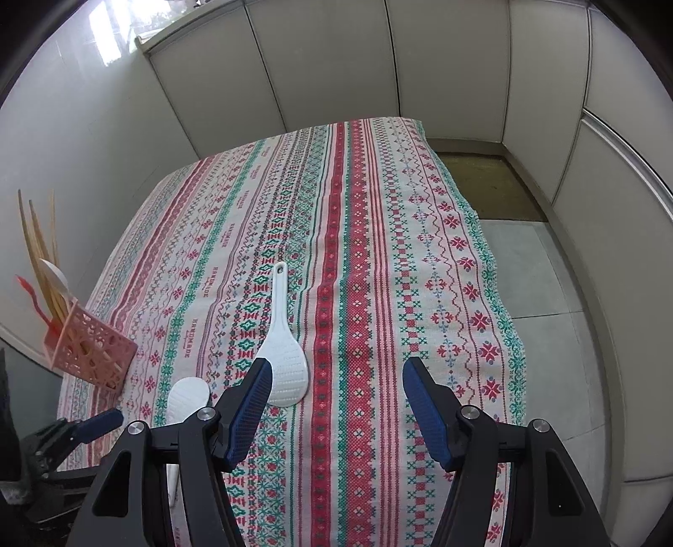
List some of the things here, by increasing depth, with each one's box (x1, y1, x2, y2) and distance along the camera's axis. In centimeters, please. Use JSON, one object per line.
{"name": "white rice paddle", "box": [166, 377, 210, 507], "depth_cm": 18.7}
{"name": "white rice paddle", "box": [256, 262, 309, 407], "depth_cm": 19.0}
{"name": "patterned tablecloth", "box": [59, 118, 525, 547], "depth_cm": 23.4}

